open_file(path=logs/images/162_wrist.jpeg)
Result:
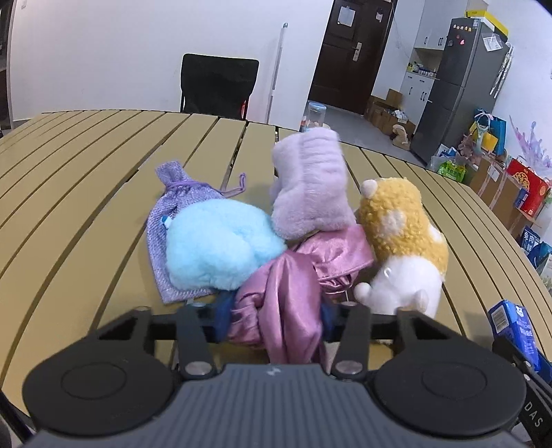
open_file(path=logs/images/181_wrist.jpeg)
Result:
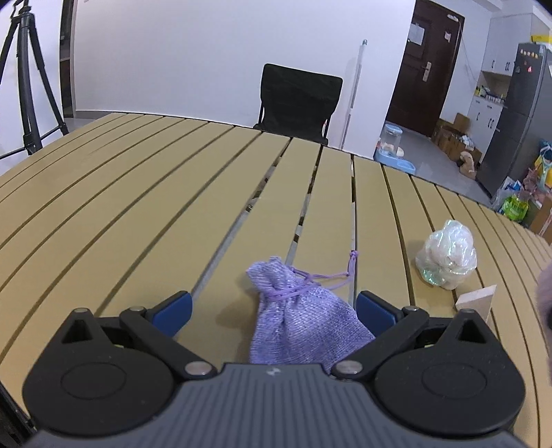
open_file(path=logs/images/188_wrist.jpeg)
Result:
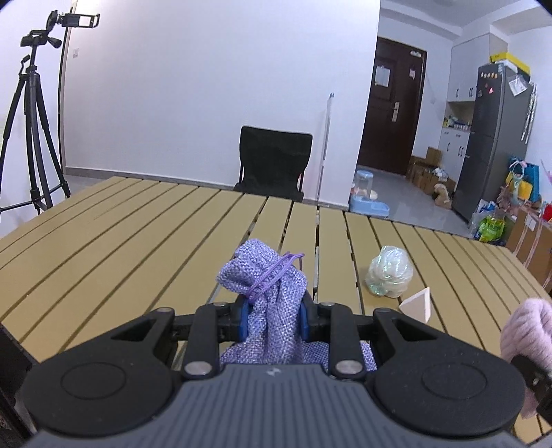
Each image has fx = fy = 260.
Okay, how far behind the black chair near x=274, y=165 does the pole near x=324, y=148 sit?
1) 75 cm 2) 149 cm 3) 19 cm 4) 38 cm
4
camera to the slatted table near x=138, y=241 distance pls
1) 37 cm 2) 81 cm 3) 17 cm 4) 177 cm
1
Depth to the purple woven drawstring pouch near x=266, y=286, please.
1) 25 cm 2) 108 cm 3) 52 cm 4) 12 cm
4
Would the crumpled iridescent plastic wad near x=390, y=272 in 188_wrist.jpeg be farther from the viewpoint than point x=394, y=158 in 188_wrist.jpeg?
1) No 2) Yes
1
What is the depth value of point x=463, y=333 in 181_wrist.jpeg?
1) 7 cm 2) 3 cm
1
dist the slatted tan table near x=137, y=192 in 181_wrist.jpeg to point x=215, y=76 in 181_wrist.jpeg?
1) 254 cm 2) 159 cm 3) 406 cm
2
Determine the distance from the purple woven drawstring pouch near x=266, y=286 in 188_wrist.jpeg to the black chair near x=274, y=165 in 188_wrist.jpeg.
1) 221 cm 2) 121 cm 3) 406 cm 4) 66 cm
2
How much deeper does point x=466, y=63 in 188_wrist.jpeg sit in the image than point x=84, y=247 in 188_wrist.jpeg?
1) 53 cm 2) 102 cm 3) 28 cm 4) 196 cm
4
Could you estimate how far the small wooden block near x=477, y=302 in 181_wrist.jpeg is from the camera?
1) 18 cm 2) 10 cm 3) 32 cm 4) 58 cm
1
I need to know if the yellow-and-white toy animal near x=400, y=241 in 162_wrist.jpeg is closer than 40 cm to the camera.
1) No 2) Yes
2
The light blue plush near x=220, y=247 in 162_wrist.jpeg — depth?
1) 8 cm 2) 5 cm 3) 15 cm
3
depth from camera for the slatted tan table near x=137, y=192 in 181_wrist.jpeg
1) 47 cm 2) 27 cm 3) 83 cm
2
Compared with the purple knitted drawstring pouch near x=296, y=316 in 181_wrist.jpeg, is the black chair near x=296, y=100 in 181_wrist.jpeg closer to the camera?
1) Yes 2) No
2
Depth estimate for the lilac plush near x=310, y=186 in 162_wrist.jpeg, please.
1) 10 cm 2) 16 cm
2
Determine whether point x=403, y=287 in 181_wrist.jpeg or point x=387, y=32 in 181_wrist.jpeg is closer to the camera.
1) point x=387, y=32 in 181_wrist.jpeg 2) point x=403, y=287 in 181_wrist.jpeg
2
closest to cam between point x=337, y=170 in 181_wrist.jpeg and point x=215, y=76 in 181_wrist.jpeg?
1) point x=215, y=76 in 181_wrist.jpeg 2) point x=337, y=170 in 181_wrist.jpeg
2
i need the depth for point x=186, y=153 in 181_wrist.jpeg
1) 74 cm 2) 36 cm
2
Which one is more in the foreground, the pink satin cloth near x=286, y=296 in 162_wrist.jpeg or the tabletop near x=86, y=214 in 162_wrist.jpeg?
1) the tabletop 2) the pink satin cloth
2
